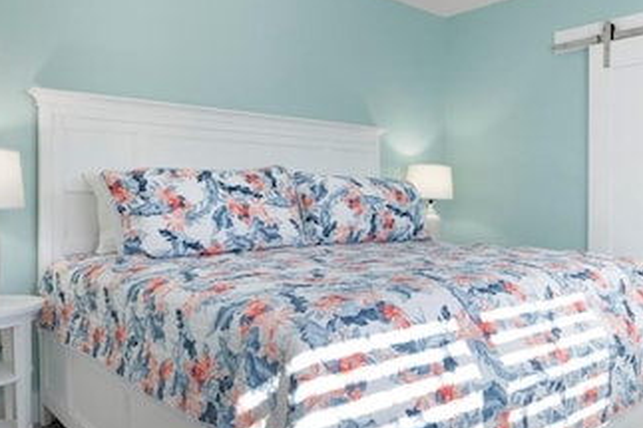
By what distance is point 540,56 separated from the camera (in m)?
3.82

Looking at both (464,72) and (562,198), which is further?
(464,72)

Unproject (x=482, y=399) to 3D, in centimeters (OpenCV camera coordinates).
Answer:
(41, 47, 144)

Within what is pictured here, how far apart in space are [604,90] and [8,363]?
3379 millimetres

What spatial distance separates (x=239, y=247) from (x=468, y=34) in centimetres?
267

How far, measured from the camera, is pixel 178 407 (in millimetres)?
1650

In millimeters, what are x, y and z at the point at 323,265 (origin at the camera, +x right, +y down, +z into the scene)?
(19, 188, 2194)

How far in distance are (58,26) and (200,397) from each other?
222 centimetres

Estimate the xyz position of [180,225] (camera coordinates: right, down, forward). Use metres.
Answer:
(-0.59, 0.05, 2.69)

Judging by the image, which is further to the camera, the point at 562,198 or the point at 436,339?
the point at 562,198

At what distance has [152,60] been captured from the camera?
10.8 ft

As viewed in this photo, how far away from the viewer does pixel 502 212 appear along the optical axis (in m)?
4.14

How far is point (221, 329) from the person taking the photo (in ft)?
4.89

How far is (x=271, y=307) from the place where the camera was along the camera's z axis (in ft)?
4.72

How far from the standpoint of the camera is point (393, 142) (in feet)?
14.1

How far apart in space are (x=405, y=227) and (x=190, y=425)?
1914 millimetres

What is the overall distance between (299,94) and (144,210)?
1485 millimetres

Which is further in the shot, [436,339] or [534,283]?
[534,283]

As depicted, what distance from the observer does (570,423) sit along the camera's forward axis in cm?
168

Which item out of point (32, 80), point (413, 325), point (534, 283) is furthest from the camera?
point (32, 80)

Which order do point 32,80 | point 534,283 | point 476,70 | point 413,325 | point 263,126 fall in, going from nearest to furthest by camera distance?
point 413,325 < point 534,283 < point 32,80 < point 263,126 < point 476,70

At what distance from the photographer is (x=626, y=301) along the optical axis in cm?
195

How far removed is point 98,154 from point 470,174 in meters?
2.56
